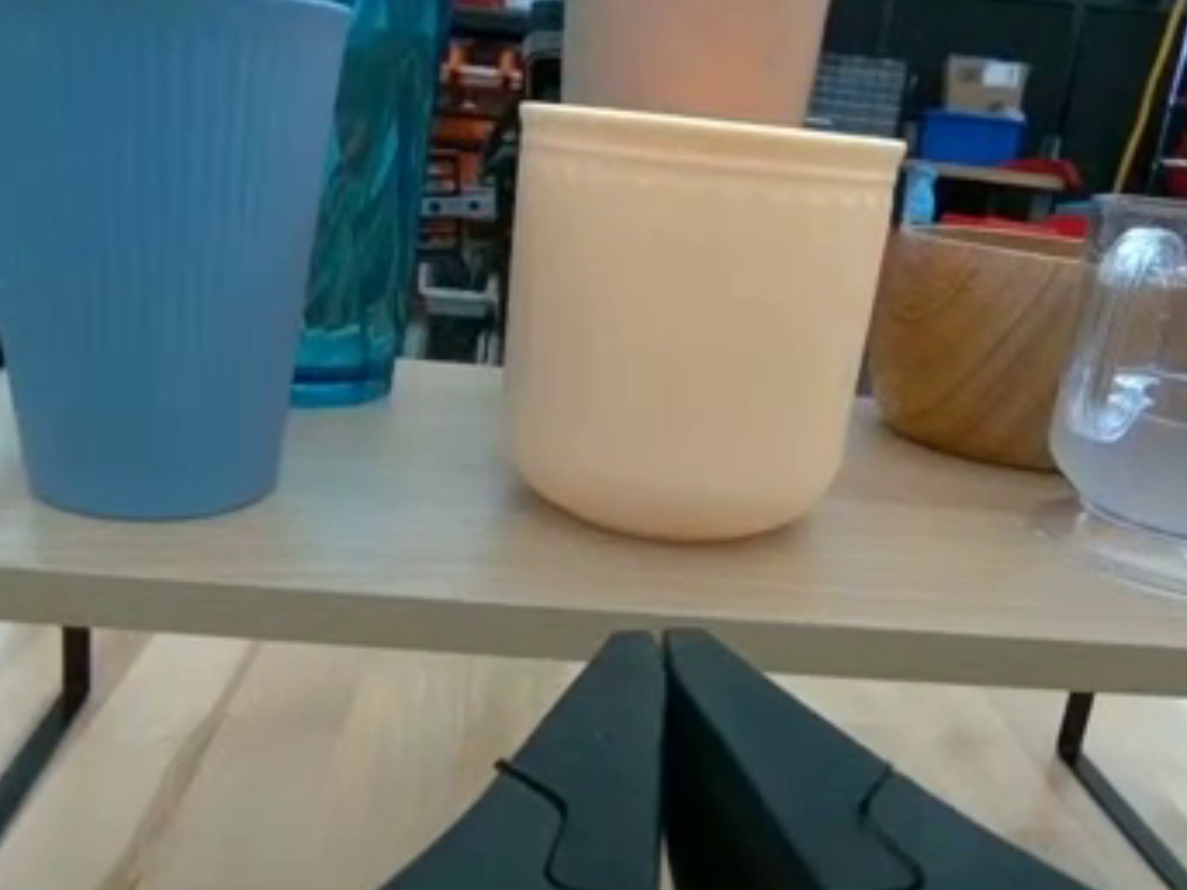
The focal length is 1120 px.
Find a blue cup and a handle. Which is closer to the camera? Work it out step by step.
Blue cup: at (143, 81), depth ≈ 19.8 cm
Handle: at (1143, 268), depth ≈ 22.3 cm
Compare the depths: 19.8 < 22.3
Closer to the camera: blue cup
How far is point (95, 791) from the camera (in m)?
0.38
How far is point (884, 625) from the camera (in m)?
0.22
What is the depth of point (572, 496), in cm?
25.2
